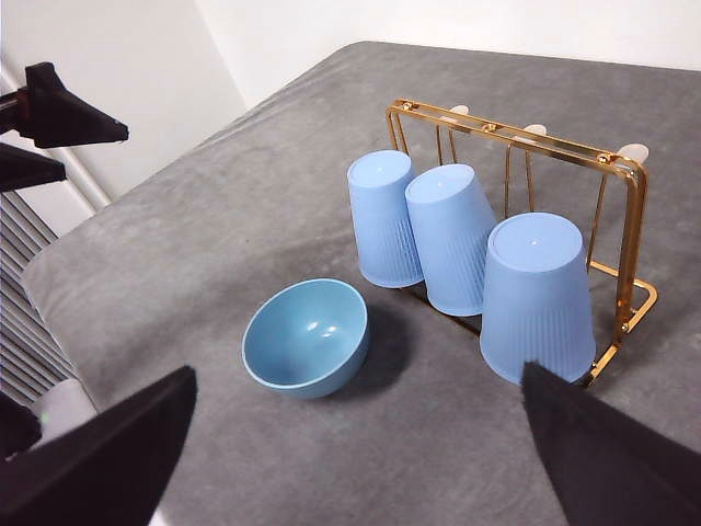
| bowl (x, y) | (305,339) |
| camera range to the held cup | Held cup not visible |
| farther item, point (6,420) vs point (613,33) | Point (613,33) |
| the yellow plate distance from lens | Yellow plate not found |
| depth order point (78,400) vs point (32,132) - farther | Point (78,400) |
